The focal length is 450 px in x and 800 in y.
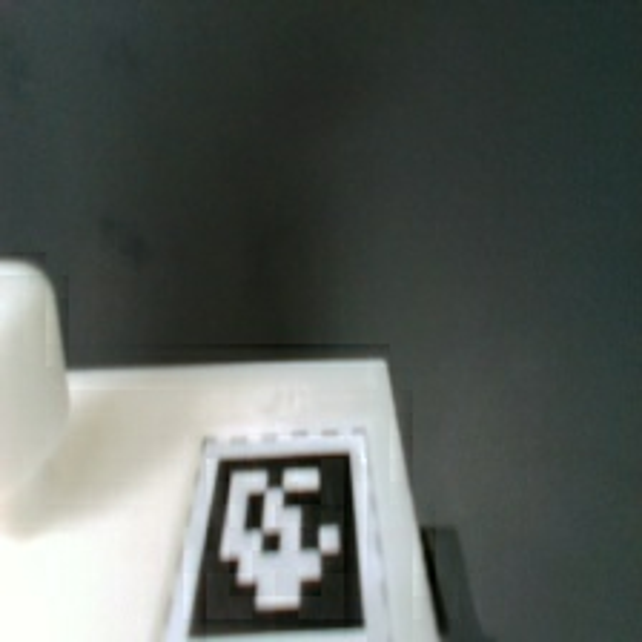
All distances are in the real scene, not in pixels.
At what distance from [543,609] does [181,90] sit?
0.156m

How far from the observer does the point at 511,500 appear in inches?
6.06

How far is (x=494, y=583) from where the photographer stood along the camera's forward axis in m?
0.161

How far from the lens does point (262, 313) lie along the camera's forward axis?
0.459 feet

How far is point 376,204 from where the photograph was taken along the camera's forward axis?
0.436 feet

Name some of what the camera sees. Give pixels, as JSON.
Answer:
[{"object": "tray", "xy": [130, 460]}]

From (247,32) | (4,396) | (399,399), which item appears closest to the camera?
(4,396)

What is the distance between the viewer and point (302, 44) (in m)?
0.124

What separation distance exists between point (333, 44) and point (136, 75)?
0.180 feet

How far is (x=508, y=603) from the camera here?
163mm

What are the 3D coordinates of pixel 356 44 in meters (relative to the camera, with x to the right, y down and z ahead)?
(0.009, -0.042, 0.124)

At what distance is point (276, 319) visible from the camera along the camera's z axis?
0.460 ft

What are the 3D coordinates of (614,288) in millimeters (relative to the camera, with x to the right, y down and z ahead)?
(88, -5, 139)

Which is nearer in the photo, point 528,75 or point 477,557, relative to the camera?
point 528,75

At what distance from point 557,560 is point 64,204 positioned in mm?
173

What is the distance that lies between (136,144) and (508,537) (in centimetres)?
14.0

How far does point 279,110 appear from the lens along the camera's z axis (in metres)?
0.127

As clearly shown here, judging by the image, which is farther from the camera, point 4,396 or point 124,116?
point 124,116
